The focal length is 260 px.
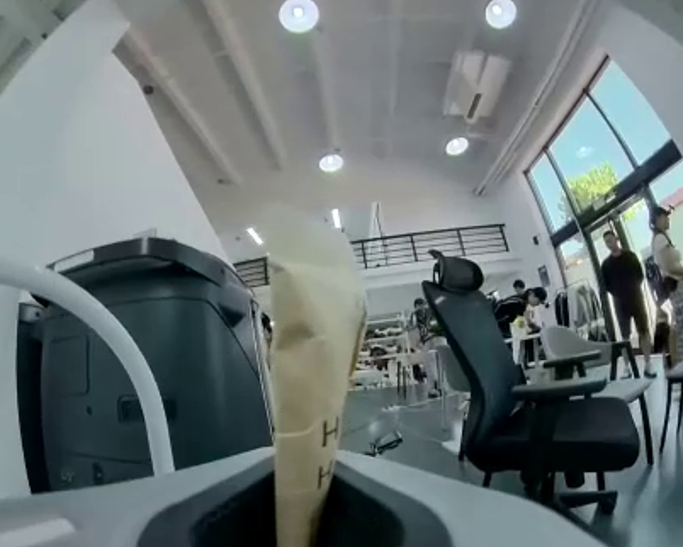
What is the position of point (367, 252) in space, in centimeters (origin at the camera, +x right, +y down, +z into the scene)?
(60.6, -49.4, 600.5)

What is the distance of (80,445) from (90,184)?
1790 mm

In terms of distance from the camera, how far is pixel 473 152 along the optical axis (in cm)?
574.5

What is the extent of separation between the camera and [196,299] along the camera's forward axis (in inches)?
18.16

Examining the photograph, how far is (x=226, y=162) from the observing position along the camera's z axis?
5.397 meters

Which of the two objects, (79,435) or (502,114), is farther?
(502,114)

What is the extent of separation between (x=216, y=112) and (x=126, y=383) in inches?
226.96

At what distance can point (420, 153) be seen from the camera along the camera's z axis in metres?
5.752

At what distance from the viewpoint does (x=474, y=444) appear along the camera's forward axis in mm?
643

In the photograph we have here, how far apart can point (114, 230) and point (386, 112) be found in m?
5.101

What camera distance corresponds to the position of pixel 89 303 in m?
0.106

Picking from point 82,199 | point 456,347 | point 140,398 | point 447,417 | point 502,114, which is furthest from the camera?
point 502,114

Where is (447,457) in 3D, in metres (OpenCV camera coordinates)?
(0.784, 1.235, 1.455)

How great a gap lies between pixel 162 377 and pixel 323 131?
5.893 m

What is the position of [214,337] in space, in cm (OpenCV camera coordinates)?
(-25.6, 12.4, 46.9)

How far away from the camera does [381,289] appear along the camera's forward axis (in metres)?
5.551

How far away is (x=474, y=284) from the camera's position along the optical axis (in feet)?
3.561

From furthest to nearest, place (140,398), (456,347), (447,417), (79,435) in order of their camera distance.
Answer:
1. (447,417)
2. (456,347)
3. (79,435)
4. (140,398)

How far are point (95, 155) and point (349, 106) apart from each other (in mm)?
4576

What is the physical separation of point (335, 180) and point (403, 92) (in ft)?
7.692

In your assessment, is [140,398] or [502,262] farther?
[502,262]

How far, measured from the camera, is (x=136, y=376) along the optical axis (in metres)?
0.128

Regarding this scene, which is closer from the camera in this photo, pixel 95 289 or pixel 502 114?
pixel 95 289
